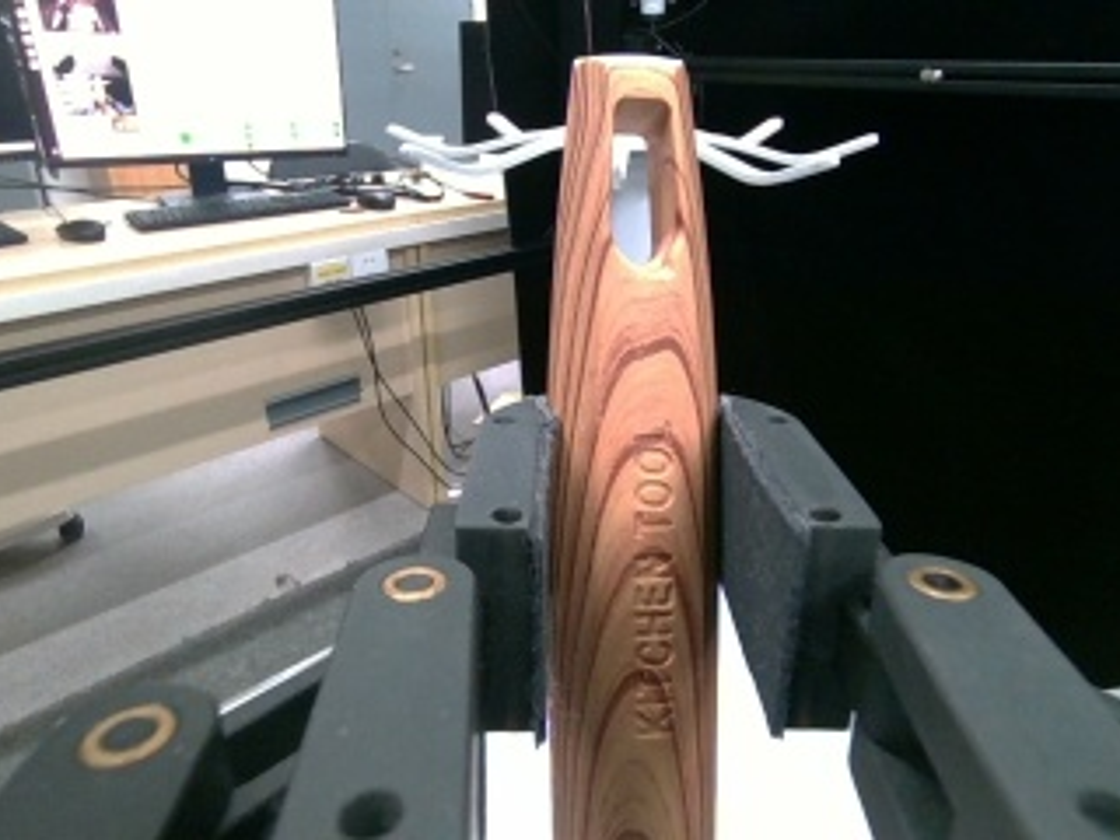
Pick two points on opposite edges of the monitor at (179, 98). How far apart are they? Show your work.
Real span ≈ 62.4 cm
Endpoints: (33, 98), (341, 98)
Apparent span = 341 - 33 = 308 px
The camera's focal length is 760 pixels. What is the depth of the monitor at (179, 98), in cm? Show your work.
Depth = focal length * real span / apparent span = 760 * 62.4 / 308 = 154.0 cm
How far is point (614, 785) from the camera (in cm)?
10.0
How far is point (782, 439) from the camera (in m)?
0.094
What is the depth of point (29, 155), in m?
1.480
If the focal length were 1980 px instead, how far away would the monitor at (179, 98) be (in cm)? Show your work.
Depth = focal length * real span / apparent span = 1980 * 62.4 / 308 = 401.1 cm
